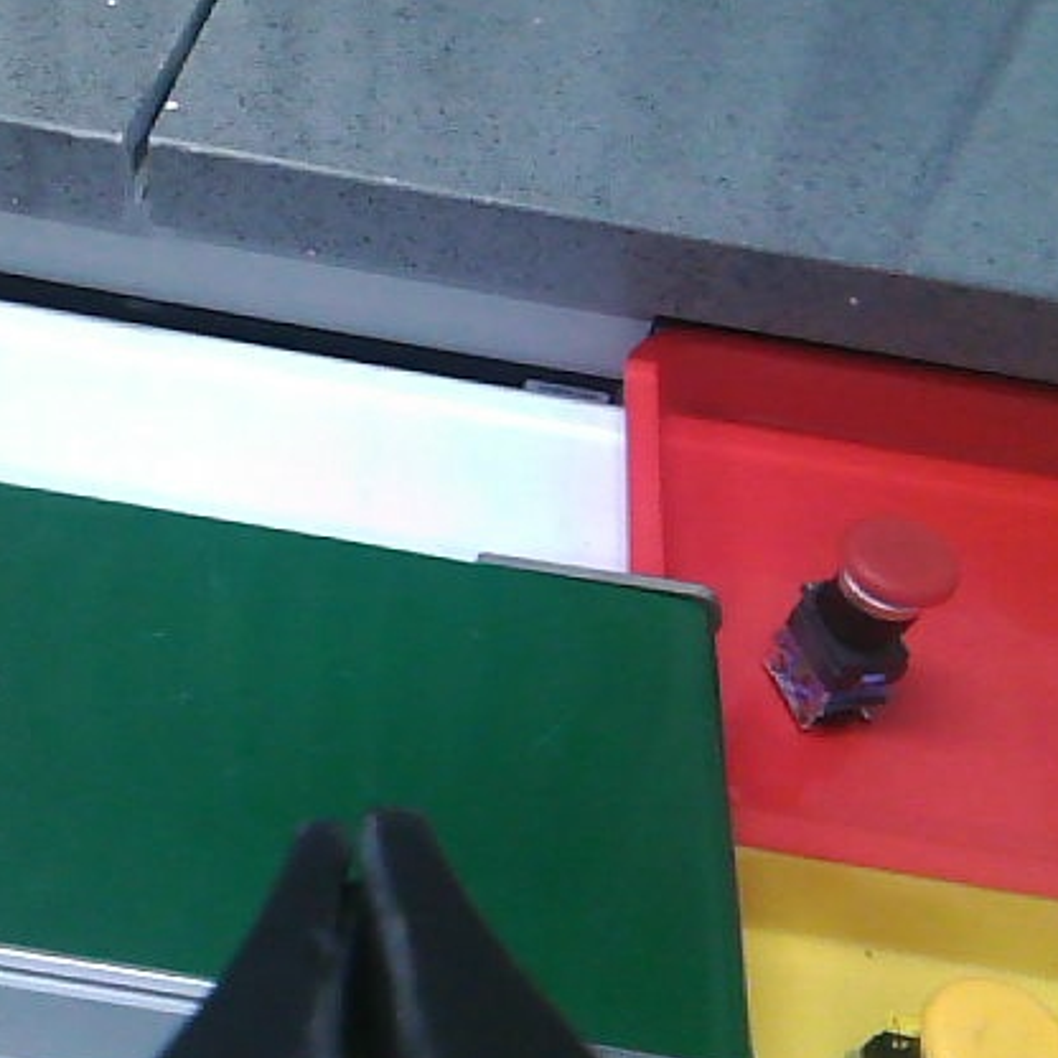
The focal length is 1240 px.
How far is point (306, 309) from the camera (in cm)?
54.5
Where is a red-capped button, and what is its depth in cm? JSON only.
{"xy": [901, 570], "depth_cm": 38.9}
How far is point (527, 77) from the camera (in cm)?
54.6
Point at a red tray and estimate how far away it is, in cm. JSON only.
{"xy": [1013, 761], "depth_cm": 43.5}
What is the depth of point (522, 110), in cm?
52.6
